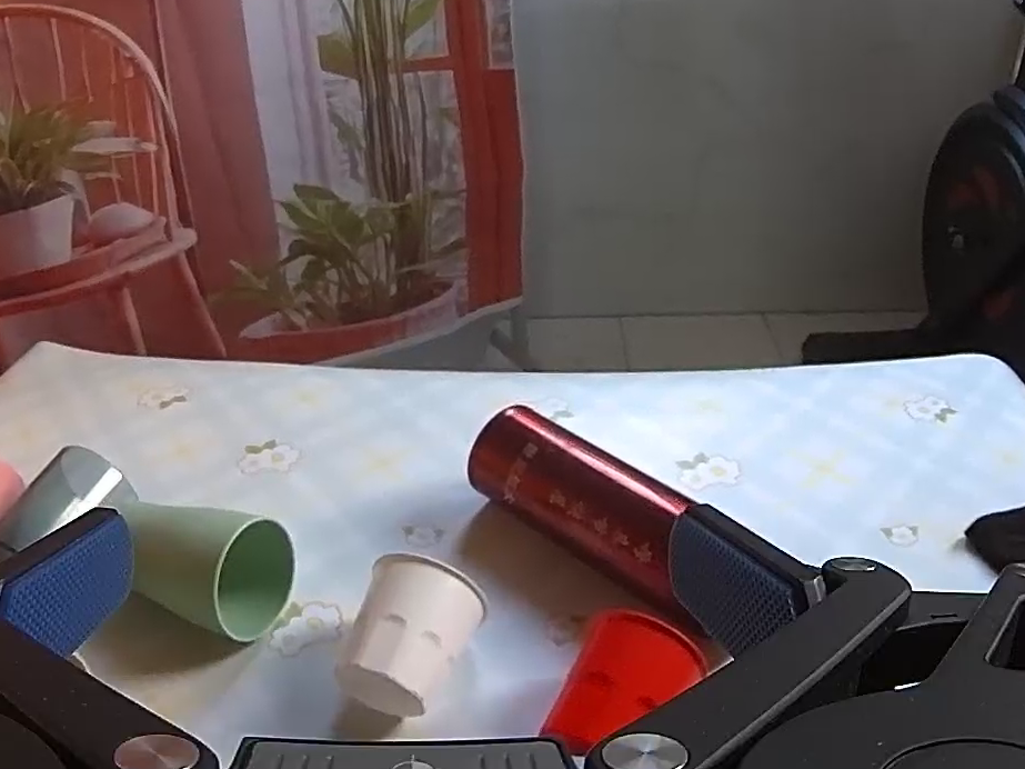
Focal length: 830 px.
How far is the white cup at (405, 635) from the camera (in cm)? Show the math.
Physical size ~ 5.3 cm
Edges: (356, 616), (458, 656)
Apparent size = sqrt((458 - 356)**2 + (656 - 616)**2) = 110 px
Distance = focal length * physical size / apparent size = 830 * 5.3 / 110 = 40.0 cm
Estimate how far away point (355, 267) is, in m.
1.163
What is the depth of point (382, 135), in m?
1.097
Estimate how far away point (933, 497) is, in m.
0.454
